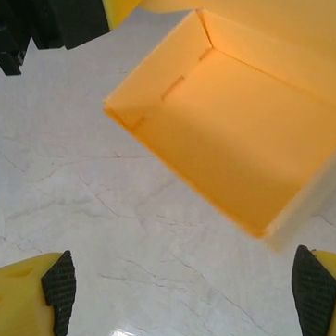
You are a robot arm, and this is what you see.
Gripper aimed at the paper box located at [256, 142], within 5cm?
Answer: No
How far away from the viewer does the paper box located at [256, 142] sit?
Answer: 25.8cm
